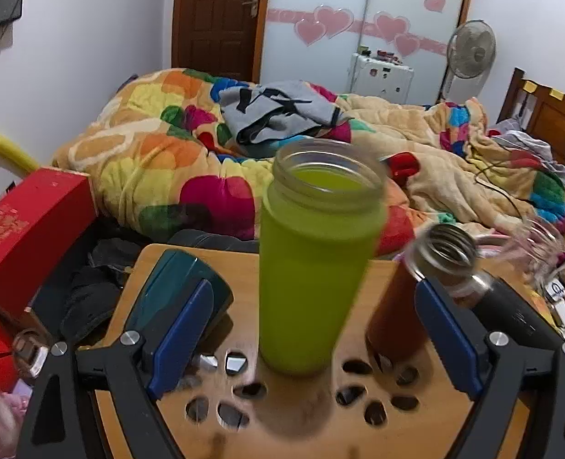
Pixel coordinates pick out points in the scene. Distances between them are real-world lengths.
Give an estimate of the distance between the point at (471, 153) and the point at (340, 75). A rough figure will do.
1471 millimeters
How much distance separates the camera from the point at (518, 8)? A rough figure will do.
829 millimeters
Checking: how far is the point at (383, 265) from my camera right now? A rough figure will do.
324 millimeters
